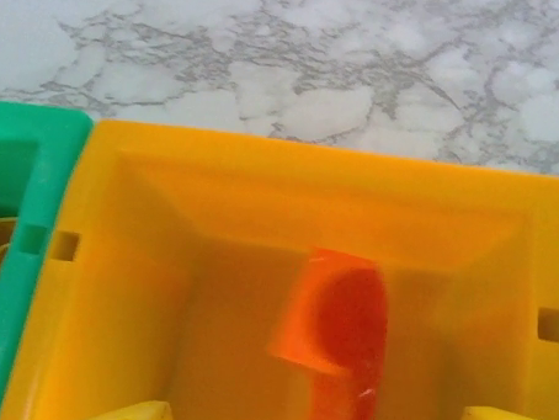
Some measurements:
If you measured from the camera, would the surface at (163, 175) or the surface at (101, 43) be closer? The surface at (163, 175) is the nearer one.
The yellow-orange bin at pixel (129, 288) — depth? 13.7 cm, roughly.
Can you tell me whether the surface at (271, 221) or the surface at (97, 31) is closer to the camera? The surface at (271, 221), I think.
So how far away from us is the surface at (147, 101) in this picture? Maybe 21.9 cm.
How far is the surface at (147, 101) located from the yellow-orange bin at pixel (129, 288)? They're about 10.8 cm apart.
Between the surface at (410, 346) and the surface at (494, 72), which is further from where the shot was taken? The surface at (494, 72), it's more distant.
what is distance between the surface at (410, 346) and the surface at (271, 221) Just about 7.2 cm.
